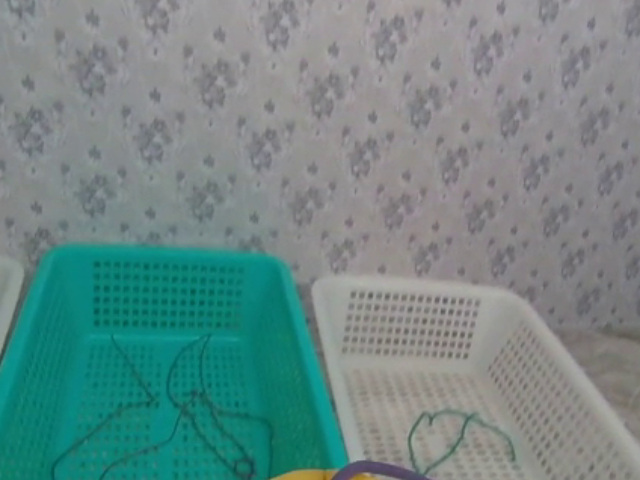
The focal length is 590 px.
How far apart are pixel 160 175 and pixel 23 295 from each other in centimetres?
20.2

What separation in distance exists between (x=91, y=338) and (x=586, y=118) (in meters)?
0.64

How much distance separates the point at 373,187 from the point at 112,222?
299 mm

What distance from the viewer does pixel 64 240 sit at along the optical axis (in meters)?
0.64

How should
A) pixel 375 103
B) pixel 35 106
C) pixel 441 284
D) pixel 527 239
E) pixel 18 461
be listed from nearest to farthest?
pixel 18 461 < pixel 35 106 < pixel 375 103 < pixel 441 284 < pixel 527 239

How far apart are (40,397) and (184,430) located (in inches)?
5.38

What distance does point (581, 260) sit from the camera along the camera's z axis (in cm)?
84.2

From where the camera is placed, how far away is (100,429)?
1.802ft

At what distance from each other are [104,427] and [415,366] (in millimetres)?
359

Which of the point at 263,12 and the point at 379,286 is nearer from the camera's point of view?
the point at 263,12

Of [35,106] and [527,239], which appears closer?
[35,106]

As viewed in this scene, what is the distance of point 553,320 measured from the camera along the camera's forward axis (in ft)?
2.92

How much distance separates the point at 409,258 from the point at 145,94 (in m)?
0.38

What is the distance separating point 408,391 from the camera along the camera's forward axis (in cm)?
66.8

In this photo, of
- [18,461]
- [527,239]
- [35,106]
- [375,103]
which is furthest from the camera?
[527,239]

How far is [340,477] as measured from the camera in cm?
8.3

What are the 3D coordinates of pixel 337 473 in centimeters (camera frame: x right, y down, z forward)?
(0.3, 3.4, 8.5)

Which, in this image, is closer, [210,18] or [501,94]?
[210,18]

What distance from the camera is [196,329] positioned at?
27.28 inches

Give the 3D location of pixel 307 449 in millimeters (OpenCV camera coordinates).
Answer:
(-11, 174, 481)

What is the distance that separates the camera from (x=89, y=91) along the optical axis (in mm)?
580

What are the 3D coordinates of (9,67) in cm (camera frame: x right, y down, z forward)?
(-28.7, -15.9, 55.3)

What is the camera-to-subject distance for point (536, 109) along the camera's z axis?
70.9cm
